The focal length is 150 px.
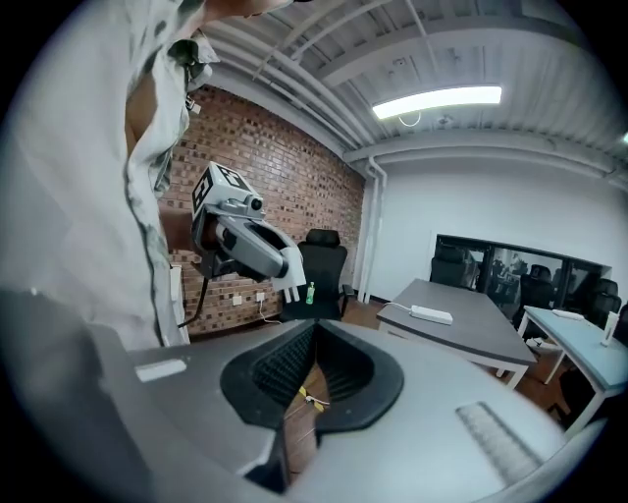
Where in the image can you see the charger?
(291,283)

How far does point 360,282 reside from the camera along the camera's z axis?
2431 mm

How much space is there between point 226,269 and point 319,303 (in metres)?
1.261

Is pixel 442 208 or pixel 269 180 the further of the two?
pixel 442 208

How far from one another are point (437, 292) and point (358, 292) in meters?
1.737

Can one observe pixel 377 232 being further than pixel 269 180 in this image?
Yes

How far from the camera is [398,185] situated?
219.2cm

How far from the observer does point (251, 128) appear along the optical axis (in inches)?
43.35

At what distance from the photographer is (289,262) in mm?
139

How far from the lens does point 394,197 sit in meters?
2.245

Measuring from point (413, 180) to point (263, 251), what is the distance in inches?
107.63

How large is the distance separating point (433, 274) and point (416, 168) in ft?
5.532

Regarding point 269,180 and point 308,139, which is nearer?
point 269,180

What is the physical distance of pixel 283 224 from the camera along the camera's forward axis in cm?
153.8

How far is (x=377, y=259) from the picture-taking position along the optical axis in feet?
8.024

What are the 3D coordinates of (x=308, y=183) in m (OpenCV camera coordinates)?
(-0.086, -0.780, 1.696)

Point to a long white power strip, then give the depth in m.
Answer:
(430, 314), 0.583 m

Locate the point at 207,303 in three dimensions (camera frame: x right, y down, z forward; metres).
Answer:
(-0.942, 0.478, 1.080)

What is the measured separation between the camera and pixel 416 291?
1025mm
